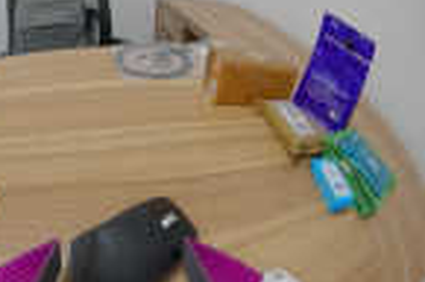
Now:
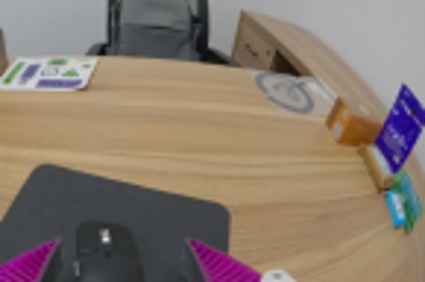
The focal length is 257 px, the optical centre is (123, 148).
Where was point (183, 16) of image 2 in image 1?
[75, 10]
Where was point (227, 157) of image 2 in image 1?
[23, 137]
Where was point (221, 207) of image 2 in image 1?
out of view
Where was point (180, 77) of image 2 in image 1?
[24, 68]
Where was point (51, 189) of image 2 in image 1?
out of view
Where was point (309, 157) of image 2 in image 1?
[149, 124]
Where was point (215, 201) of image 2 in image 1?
out of view
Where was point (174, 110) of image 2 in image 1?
out of view
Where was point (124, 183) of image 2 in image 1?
out of view
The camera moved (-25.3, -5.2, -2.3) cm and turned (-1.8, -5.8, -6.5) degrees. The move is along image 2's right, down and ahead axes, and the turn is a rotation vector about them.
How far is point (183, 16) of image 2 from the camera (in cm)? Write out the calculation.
Match in image 1: (75, 10)
Lens distortion: too large to triangulate
Depth by eye ≈ 84.8 cm
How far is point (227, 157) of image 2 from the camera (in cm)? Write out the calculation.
Match in image 1: (23, 137)
Lens distortion: too large to triangulate
Depth by eye ≈ 36.1 cm
